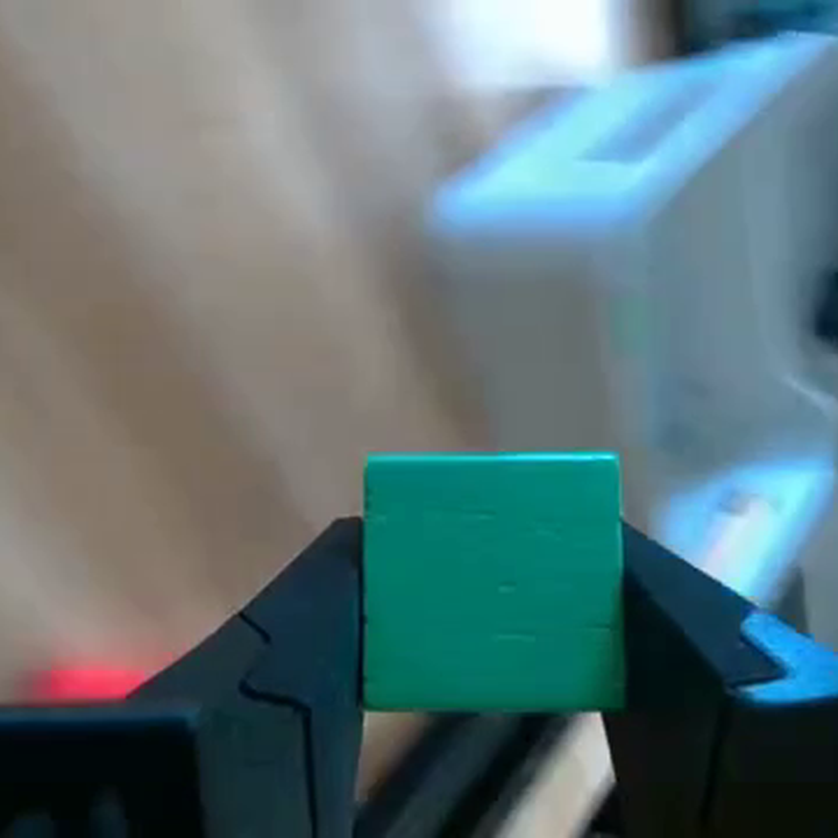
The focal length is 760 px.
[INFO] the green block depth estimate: 89 mm.
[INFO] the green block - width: 29 mm.
